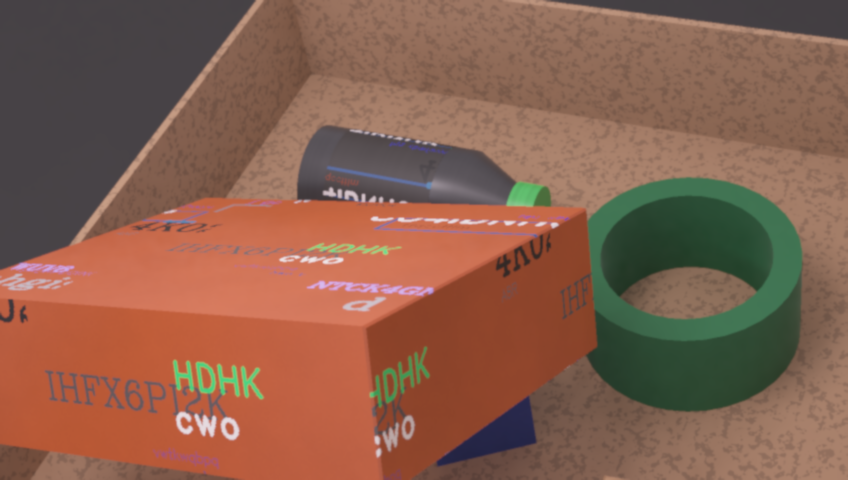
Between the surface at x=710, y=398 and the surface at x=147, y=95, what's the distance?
Estimated: 403 mm.

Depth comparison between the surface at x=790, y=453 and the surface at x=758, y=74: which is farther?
My answer is the surface at x=758, y=74.

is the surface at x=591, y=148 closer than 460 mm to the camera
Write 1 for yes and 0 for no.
0

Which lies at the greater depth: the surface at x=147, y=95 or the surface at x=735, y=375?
The surface at x=147, y=95 lies farther out.

